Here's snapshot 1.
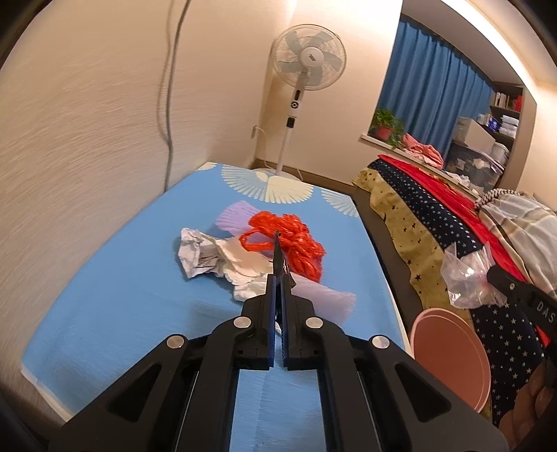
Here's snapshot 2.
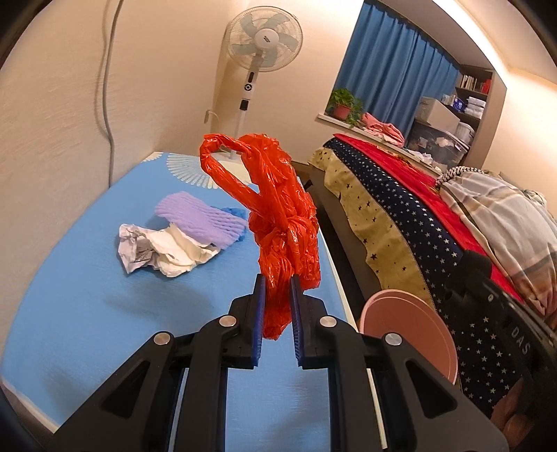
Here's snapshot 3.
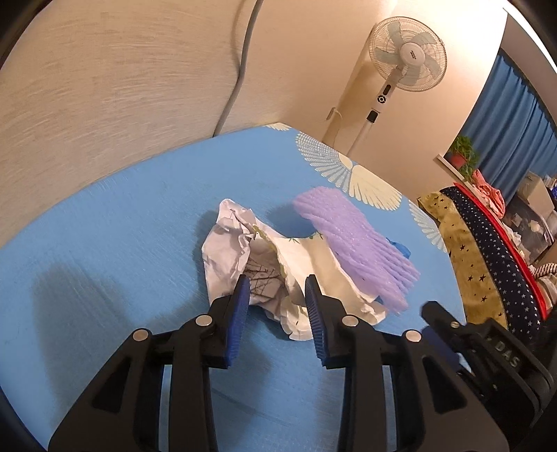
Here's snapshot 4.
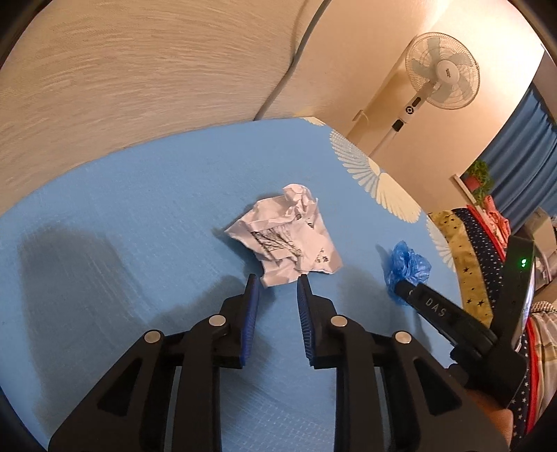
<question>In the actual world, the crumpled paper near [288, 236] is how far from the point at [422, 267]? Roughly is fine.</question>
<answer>7 inches.</answer>
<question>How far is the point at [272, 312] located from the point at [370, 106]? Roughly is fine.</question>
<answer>56 inches.</answer>
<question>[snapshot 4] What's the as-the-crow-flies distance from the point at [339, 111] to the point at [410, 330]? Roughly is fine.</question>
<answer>26 inches.</answer>
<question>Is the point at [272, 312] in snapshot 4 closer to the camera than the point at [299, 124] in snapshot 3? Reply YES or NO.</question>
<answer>YES.</answer>
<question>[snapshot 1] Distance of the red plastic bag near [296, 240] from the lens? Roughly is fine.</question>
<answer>11 inches.</answer>
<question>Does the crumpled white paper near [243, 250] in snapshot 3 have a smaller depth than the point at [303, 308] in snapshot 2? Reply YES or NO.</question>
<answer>NO.</answer>
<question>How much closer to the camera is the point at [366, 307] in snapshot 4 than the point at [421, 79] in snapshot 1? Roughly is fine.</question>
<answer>52 inches.</answer>
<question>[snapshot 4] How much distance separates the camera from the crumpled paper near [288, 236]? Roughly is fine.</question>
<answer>6 inches.</answer>
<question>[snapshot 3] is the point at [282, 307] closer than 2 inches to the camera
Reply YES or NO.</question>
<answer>NO.</answer>
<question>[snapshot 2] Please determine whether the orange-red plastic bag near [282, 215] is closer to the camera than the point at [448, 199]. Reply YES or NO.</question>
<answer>YES.</answer>
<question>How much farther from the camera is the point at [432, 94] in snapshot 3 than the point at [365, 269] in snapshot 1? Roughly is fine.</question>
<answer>21 inches.</answer>
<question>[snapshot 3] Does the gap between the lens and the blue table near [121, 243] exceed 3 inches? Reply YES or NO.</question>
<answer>YES.</answer>
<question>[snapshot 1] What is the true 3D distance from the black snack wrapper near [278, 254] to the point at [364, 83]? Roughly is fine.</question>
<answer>63 inches.</answer>
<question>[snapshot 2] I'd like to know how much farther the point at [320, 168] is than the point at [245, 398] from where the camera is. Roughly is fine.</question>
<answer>38 inches.</answer>
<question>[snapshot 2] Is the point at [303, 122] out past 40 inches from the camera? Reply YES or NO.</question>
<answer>YES.</answer>
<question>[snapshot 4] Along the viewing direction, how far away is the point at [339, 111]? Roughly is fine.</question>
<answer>24 inches.</answer>
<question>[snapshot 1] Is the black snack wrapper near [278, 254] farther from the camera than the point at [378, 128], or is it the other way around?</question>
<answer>The point at [378, 128].</answer>
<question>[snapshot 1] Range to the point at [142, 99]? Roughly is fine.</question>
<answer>9 inches.</answer>
